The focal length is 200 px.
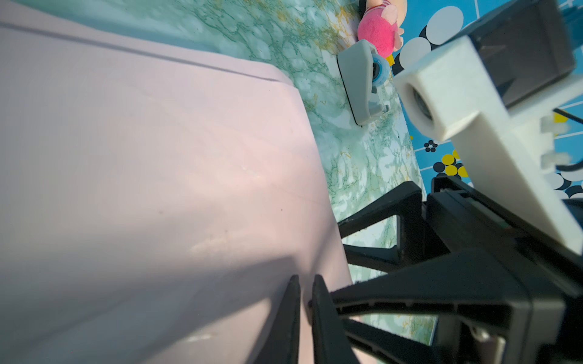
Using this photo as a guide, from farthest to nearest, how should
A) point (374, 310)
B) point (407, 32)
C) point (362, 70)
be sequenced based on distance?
point (407, 32) > point (362, 70) > point (374, 310)

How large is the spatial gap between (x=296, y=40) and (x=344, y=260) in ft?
0.831

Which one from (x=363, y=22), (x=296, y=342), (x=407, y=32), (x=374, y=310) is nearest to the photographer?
(x=296, y=342)

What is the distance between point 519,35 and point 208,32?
0.199 meters

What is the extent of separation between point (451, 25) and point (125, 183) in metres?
0.678

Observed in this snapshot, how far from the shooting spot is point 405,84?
3.55 inches

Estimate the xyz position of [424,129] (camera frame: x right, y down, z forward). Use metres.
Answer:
(0.057, -0.017, 0.096)

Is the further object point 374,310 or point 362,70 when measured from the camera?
point 362,70

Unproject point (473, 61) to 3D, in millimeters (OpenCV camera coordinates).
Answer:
(61, -36, 73)

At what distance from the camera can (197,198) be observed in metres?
0.075

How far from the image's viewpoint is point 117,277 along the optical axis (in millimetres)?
59

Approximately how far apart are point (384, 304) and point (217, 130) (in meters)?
0.097

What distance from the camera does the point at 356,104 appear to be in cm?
32.4

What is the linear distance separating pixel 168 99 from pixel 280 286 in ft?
0.274

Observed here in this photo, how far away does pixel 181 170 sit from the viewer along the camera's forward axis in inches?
2.91

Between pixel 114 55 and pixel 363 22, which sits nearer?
pixel 114 55

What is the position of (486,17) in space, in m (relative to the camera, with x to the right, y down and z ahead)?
(0.067, -0.052, 0.074)

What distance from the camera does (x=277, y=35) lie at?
238mm

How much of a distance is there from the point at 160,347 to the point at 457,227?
0.130 m

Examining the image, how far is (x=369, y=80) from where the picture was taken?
1.019 ft

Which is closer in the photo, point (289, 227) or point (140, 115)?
point (140, 115)

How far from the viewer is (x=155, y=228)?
6.5 cm

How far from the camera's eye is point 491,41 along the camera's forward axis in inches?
2.76
